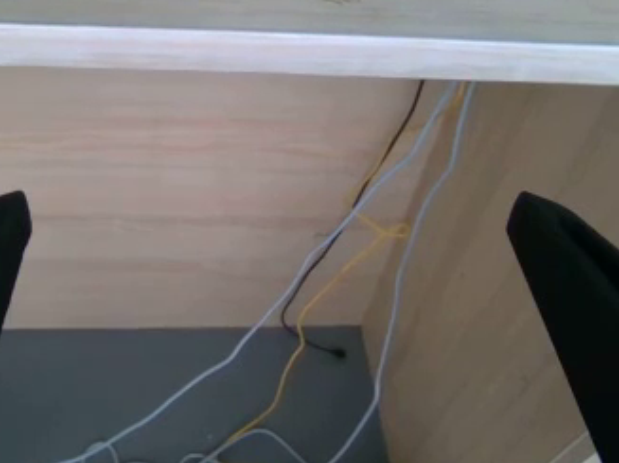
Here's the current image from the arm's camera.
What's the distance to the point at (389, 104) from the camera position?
It's roughly 88.9 cm from the lens.
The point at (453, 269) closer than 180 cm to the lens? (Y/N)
Y
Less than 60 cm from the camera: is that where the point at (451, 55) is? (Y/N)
Y
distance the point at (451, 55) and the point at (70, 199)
I'd say 78.7 cm.
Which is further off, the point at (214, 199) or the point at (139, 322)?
The point at (139, 322) is further away.
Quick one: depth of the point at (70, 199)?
The point at (70, 199) sits about 93.2 cm away.
